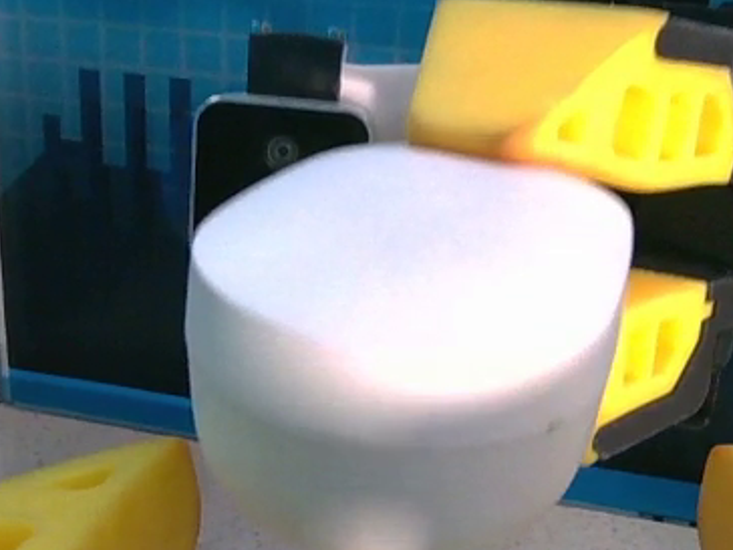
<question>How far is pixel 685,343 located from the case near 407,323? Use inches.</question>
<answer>3.6 in</answer>
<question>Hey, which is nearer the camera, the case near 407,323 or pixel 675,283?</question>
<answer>The case near 407,323</answer>
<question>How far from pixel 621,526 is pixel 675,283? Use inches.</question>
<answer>20.8 in</answer>
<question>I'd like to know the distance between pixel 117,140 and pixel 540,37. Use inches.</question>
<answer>26.2 in</answer>
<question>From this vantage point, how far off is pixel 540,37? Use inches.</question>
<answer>4.0 in</answer>
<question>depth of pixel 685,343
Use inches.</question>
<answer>5.3 in</answer>
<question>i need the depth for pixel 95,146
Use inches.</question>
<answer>28.4 in</answer>
